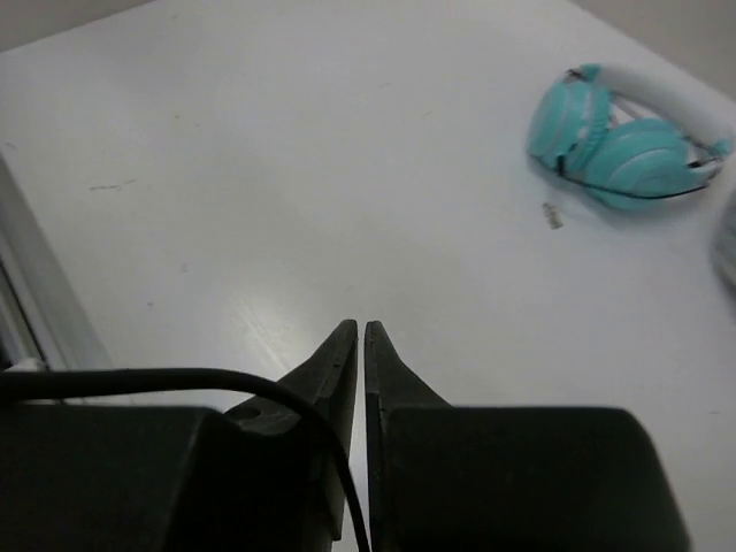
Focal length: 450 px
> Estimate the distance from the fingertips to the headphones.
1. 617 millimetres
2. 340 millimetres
2
